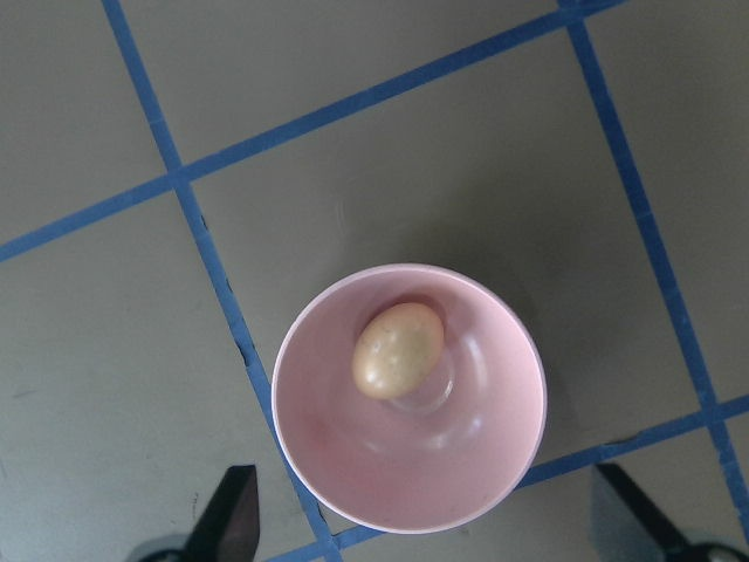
If the hand keeps moving straight where it points, how far until the fingertips are level with the pink bowl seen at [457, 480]? -> 12.1 cm
Straight-line distance, gripper fingertips to the egg? -> 12.5 cm
pointing line of jaws within 3 cm of the pink bowl -> no
